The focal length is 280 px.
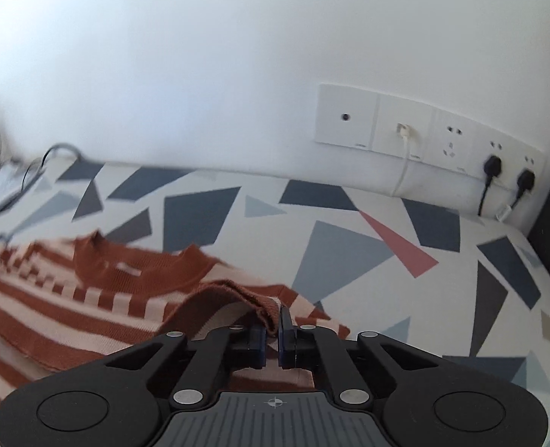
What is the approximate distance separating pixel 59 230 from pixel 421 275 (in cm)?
46.9

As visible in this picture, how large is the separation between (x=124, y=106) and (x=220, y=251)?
35.2cm

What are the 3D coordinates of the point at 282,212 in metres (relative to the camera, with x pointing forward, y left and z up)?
(0.364, -0.009, 0.014)

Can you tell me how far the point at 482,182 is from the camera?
38.2 cm

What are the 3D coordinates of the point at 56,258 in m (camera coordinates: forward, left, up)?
(0.257, 0.257, -0.036)

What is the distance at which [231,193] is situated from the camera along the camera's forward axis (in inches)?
15.59

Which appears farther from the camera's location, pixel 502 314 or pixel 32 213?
pixel 32 213

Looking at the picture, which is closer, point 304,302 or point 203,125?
point 304,302

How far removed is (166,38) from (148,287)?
0.379m

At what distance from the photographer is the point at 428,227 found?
0.360m

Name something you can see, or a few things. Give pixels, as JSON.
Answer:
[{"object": "brown hem", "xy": [262, 304]}]

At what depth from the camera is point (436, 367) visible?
0.201ft

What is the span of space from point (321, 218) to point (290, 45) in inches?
9.83

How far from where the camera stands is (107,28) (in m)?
0.346

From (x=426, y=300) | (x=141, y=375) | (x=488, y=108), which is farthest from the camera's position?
(x=488, y=108)

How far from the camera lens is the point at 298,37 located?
33.6 centimetres

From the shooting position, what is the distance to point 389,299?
0.253 meters

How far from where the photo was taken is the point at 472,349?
0.656 feet
